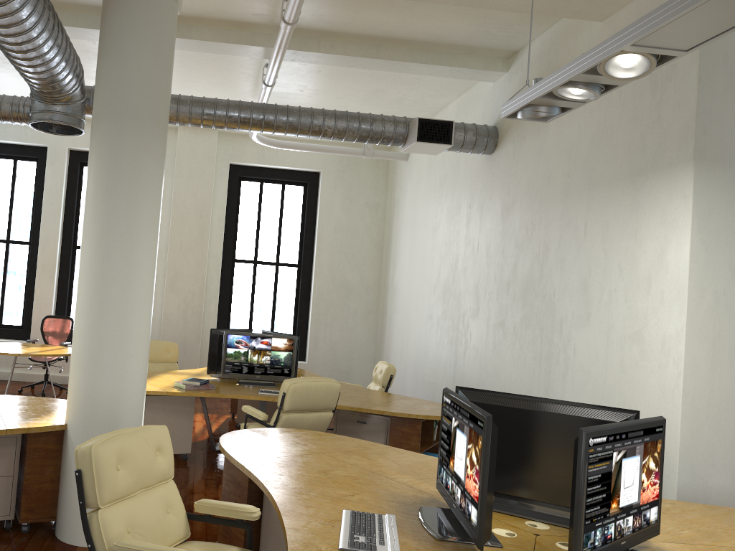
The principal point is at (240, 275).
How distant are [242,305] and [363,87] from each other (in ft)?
36.5

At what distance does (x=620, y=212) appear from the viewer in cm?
478

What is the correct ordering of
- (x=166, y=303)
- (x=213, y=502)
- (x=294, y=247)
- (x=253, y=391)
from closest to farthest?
1. (x=213, y=502)
2. (x=253, y=391)
3. (x=166, y=303)
4. (x=294, y=247)

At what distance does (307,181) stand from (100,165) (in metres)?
7.33

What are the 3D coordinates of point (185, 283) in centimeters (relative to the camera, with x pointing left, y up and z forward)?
(91, -14, 1052)

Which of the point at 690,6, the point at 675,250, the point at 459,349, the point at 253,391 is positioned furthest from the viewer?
the point at 459,349

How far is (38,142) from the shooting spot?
10655mm

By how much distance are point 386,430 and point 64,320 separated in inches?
225

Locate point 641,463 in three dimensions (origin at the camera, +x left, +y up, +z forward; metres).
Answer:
(-1.62, -0.76, 2.57)

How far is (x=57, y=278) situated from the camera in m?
10.7

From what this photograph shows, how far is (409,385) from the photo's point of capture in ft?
29.8

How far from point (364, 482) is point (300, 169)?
8232mm

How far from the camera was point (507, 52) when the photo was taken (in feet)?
21.9

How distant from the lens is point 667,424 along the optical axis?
4132 millimetres

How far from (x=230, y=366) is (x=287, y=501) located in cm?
386

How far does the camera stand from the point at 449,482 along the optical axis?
2892 mm

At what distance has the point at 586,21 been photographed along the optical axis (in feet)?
17.8

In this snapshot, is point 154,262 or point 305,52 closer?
point 154,262

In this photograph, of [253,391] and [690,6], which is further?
[253,391]

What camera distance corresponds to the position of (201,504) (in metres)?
3.04

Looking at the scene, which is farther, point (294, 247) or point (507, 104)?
point (294, 247)

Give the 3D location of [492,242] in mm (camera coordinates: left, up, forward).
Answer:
(-2712, 360, 6858)

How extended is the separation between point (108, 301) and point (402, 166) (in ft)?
24.0
